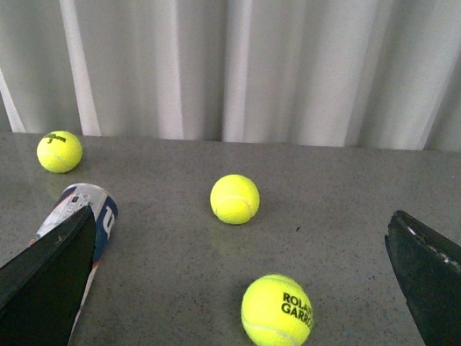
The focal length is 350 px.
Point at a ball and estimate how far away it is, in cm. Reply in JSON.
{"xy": [277, 315], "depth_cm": 30.6}
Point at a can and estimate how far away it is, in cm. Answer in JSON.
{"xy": [78, 196], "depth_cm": 40.6}
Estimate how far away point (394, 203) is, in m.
0.54
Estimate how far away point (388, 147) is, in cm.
71.8
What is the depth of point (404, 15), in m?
0.59
